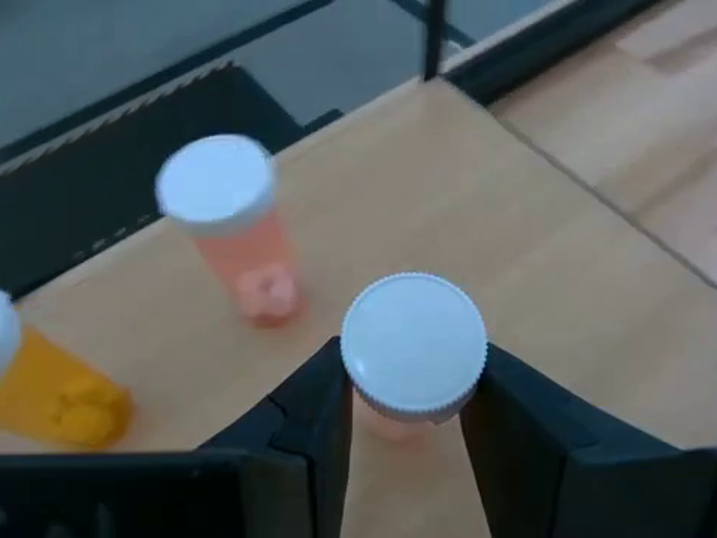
> Find the distance between pixel (410, 147) and the camera.
19.6 centimetres.
> Pixel (280, 45) vs pixel (175, 229): how much deeper into the scene is the first?
148.3 centimetres.
> How much more distant than pixel (498, 431) is pixel (362, 42)?
157.0 centimetres.
> Which lies at the greater depth: pixel (96, 351) or pixel (444, 410)?
Pixel (96, 351).
